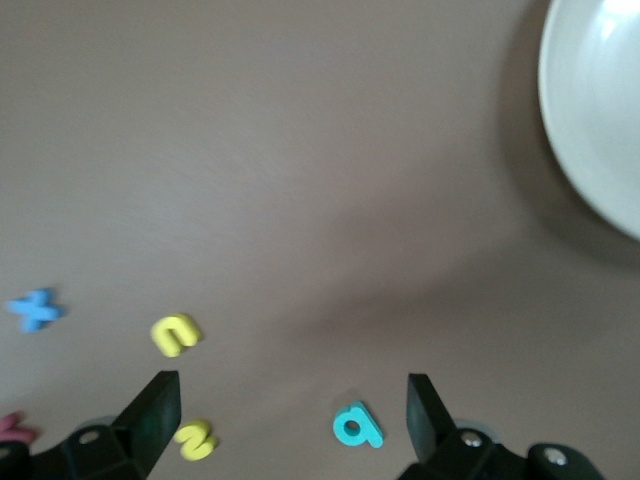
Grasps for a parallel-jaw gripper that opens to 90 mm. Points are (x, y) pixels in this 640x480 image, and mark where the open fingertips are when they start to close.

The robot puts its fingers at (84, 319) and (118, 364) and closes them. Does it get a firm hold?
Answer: No

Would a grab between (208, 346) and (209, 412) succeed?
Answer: No

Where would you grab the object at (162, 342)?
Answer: [[152, 349], [205, 314]]

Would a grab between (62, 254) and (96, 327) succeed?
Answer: No

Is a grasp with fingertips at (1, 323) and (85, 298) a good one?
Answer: Yes

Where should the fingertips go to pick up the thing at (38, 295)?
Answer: [[14, 322], [69, 292]]

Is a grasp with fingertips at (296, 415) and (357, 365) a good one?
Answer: No

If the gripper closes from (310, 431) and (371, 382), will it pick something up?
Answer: No

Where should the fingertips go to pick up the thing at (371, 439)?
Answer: [[344, 461], [371, 382]]

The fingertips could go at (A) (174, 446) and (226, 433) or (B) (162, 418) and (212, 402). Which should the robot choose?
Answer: A

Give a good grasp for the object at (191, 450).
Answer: [[172, 445], [224, 425]]

